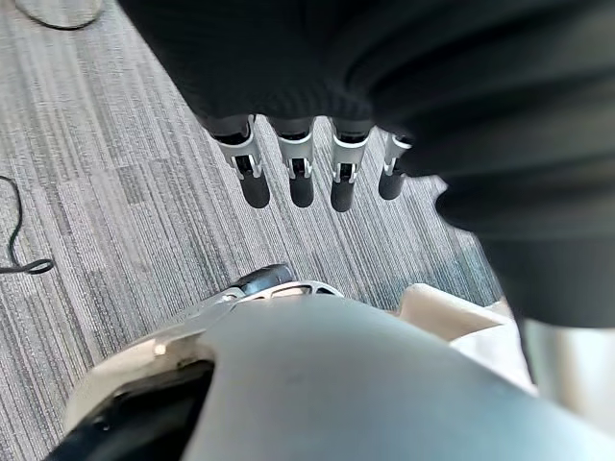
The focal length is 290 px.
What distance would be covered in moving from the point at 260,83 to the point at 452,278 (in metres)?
0.730

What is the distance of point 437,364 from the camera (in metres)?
0.079

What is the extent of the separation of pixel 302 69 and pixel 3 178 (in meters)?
0.728

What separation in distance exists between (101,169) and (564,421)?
2.300 ft

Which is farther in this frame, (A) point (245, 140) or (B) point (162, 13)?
(A) point (245, 140)

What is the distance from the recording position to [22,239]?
1.693 feet

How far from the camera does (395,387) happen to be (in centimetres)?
7.7

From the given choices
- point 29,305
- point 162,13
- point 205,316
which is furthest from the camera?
point 29,305

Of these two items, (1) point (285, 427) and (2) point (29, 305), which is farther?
(2) point (29, 305)

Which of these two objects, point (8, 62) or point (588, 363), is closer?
point (588, 363)

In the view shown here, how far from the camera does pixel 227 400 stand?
0.276 feet

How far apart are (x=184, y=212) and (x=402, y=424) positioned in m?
0.595

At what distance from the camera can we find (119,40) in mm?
609

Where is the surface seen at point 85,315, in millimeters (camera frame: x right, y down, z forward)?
(-415, 137, 524)

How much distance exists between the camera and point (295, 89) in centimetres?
7.4

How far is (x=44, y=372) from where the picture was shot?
50.1 centimetres

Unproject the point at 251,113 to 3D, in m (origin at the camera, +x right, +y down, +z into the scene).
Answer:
(-0.019, -0.037, 0.086)

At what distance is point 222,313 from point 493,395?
0.357 ft

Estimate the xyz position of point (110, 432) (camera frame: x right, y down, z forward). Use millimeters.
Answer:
(-57, 53, 80)

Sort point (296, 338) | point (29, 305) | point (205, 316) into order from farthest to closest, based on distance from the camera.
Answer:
point (29, 305)
point (205, 316)
point (296, 338)

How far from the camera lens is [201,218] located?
1.931 feet

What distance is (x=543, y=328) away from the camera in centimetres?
6.2

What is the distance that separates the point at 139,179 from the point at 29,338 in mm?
336
